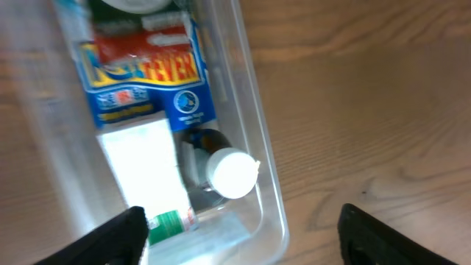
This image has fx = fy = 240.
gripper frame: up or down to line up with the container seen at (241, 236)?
down
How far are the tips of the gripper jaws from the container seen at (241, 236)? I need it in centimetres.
12.6 cm
